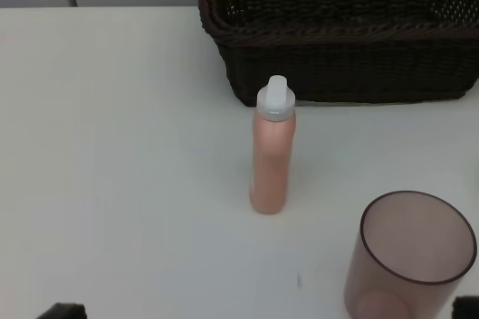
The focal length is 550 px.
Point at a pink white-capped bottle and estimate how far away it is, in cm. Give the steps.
Pixel: (273, 147)
Opposite edges: (253, 144), (291, 145)
Apparent size = √((291 − 253)² + (145 − 144)²) = 38 px
True size ≈ 3.0 cm
Distance from the camera = focal length × true size / apparent size = 550 × 3.0 / 38 = 43.4 cm
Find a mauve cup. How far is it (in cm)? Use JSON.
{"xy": [408, 265], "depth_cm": 40.1}
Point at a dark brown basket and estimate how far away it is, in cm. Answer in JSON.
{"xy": [357, 54], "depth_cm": 49.7}
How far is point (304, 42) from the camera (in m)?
0.472
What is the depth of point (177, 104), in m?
0.555
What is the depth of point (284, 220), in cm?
46.9
